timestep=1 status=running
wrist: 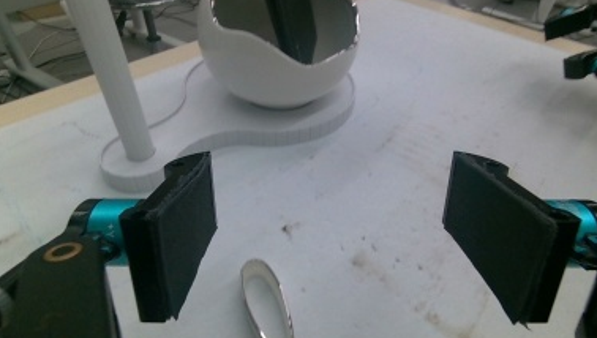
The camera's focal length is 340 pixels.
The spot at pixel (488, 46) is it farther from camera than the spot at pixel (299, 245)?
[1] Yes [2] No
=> 1
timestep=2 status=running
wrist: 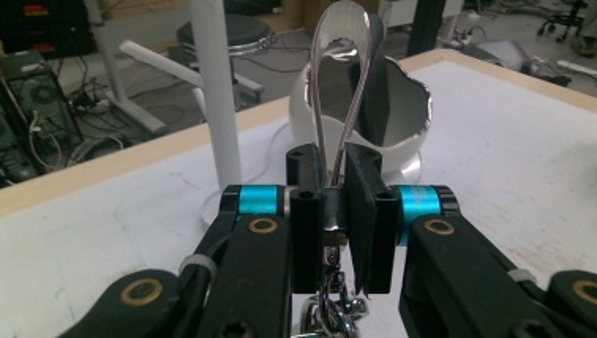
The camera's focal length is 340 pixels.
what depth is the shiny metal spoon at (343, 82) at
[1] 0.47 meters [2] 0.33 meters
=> 2
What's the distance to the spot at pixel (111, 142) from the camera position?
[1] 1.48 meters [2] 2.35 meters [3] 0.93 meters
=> 1
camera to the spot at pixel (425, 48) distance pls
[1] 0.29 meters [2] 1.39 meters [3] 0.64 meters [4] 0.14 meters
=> 2
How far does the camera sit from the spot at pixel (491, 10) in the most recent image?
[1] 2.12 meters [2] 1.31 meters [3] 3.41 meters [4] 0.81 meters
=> 3
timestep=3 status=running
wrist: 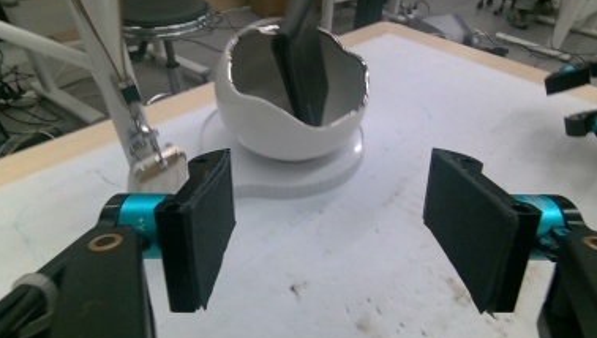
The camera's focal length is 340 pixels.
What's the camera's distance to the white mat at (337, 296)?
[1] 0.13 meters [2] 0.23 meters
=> 2
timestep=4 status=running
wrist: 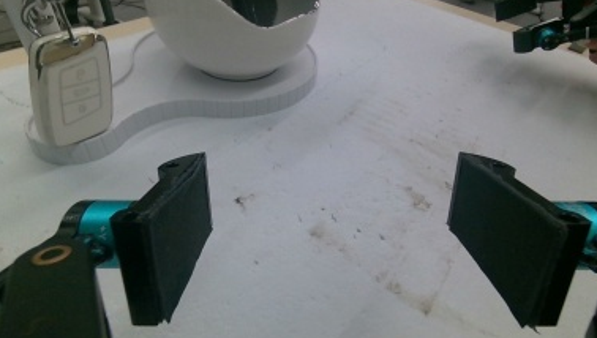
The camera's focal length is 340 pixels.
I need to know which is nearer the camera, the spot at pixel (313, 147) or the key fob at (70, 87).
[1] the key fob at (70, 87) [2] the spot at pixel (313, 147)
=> 1
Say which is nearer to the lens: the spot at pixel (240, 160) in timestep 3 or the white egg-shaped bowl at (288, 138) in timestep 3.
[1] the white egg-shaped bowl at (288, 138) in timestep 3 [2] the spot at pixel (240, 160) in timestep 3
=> 1
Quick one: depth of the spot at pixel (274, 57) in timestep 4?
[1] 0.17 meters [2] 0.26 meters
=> 2
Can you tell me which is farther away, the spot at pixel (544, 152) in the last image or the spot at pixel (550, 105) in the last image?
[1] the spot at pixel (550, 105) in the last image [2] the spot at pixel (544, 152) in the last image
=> 1
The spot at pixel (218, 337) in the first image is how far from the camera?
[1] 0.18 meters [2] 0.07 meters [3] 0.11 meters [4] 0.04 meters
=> 1
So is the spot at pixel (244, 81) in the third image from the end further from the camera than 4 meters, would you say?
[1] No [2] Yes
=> 1
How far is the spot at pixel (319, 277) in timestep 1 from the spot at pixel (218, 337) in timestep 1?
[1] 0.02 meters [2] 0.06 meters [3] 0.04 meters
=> 2
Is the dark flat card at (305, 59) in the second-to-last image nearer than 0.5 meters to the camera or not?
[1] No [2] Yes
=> 2
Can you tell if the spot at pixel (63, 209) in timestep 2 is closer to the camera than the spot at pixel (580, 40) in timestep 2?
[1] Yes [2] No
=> 1
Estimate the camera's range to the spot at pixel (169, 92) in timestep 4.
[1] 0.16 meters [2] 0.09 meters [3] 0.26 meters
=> 3
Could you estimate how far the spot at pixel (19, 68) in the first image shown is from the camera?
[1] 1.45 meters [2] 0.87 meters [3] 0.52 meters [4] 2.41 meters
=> 1
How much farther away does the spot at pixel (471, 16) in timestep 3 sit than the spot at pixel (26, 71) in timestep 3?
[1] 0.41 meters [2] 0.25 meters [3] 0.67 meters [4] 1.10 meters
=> 4
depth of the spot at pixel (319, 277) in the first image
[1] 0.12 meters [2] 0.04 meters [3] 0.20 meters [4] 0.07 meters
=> 3
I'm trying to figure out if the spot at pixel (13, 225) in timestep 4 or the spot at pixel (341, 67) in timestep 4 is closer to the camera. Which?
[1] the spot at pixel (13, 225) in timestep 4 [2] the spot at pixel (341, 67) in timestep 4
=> 1
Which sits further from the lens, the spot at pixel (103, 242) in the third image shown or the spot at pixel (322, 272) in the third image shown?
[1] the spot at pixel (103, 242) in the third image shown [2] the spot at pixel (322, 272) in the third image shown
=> 2
